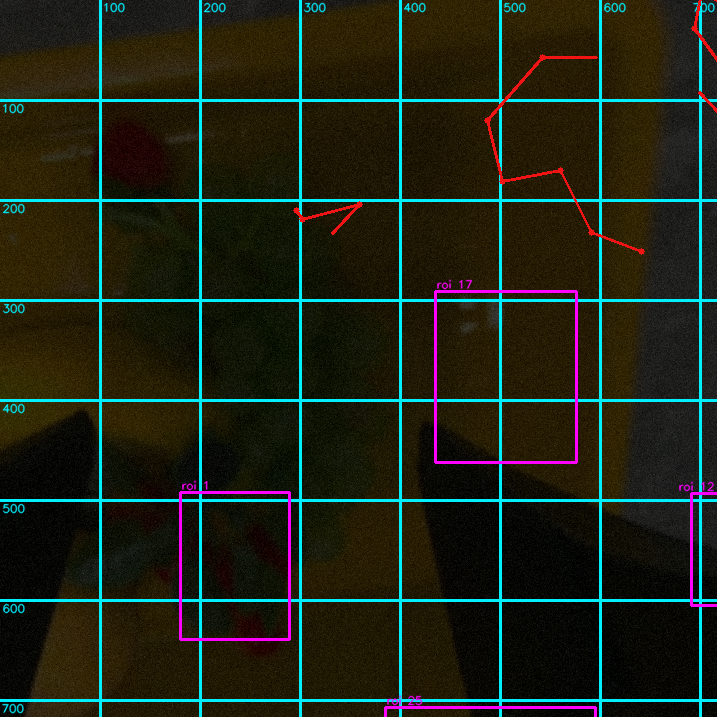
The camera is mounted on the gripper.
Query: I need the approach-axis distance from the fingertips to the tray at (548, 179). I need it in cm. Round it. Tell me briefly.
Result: 8 cm more.
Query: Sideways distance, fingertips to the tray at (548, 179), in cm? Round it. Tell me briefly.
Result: Just about 9 cm right.
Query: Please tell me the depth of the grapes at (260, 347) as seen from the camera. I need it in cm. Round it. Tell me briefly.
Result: Approximately 18 cm.
